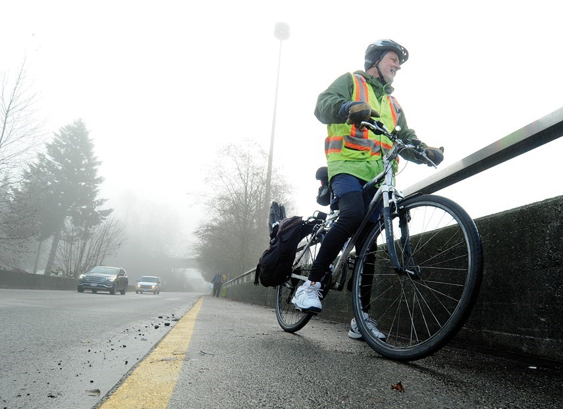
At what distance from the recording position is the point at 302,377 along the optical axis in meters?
1.65

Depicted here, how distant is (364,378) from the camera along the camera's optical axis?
1667 millimetres

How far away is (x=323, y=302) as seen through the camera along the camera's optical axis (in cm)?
529

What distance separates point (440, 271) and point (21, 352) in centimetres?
261

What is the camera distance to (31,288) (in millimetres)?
17578

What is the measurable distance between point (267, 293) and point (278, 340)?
7.26 meters

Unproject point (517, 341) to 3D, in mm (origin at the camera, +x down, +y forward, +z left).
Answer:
(734, 2068, -1263)

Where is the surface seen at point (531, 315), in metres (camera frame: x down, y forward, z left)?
(0.58, 2.01, -1.30)

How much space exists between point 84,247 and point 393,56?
2779cm

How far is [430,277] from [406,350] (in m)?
0.79

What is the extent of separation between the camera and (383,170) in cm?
287

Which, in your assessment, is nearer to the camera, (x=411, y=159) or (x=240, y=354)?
(x=240, y=354)

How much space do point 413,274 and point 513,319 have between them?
1.84 ft

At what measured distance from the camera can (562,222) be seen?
1.92 m

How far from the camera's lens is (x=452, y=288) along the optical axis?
2.57 meters

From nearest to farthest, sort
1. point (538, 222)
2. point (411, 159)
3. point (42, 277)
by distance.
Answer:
point (538, 222), point (411, 159), point (42, 277)

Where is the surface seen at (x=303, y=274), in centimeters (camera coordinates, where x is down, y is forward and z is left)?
(66, 363, -20)

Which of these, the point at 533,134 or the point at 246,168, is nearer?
the point at 533,134

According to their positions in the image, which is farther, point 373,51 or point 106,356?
point 373,51

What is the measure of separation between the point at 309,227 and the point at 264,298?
273 inches

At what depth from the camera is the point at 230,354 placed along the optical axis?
82.8 inches

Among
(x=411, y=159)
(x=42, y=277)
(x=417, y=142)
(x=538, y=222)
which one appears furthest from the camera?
(x=42, y=277)

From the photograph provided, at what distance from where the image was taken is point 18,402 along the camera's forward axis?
1.23 meters
